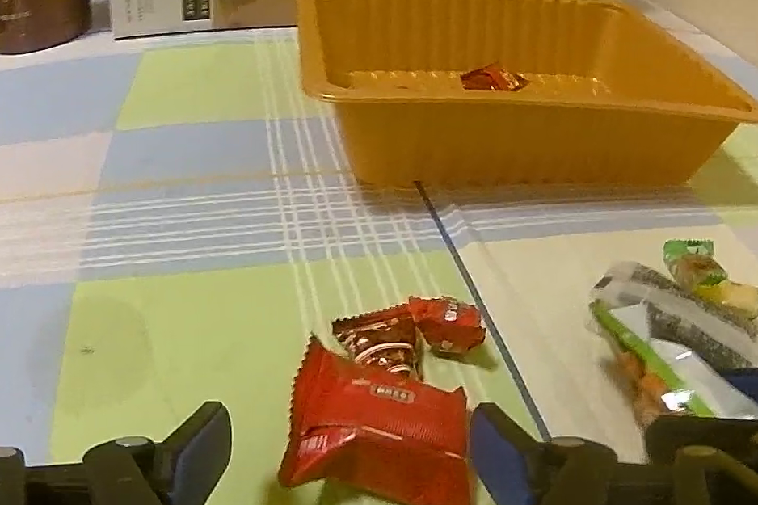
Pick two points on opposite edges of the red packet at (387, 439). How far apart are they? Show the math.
Actual size ≈ 3.9 cm
Edges: (373, 497), (403, 376)
Size in pixels = √((403 - 373)² + (497 - 376)²) = 125 px
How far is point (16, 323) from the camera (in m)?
0.232
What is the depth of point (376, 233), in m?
0.293
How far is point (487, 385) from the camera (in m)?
0.224
